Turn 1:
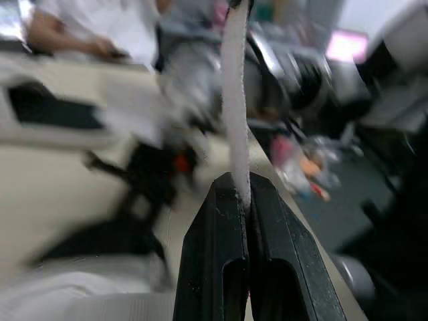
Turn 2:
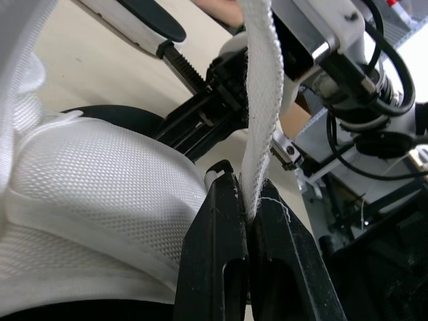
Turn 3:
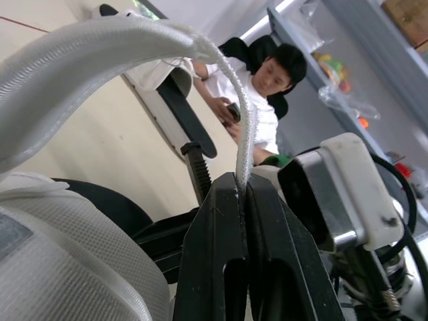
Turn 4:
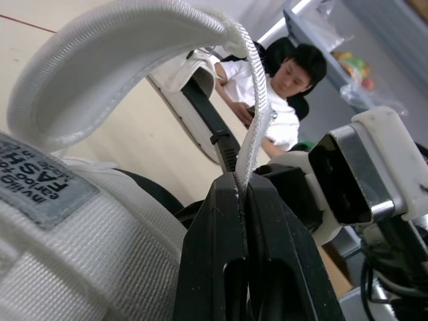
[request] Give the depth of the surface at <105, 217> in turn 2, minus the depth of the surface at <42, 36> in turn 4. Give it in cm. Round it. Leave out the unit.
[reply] -15
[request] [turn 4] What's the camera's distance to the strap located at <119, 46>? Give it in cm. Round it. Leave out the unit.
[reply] 8
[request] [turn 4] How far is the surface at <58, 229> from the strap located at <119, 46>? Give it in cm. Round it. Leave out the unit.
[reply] 6
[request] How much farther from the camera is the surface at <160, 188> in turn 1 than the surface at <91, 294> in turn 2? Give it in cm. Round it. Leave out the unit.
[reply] 14
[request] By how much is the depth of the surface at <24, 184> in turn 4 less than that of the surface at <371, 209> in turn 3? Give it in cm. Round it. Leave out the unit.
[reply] 3
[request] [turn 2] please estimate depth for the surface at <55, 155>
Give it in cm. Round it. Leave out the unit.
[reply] 8
